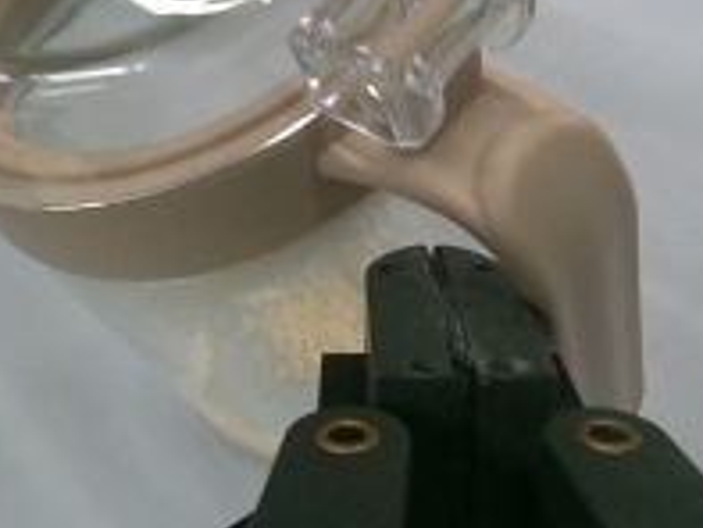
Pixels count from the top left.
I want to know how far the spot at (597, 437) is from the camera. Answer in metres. 0.071 m
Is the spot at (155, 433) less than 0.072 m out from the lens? no
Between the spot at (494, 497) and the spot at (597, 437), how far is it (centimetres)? 1.2 cm
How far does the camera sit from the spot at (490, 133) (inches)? 3.1 in
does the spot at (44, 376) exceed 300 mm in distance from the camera no
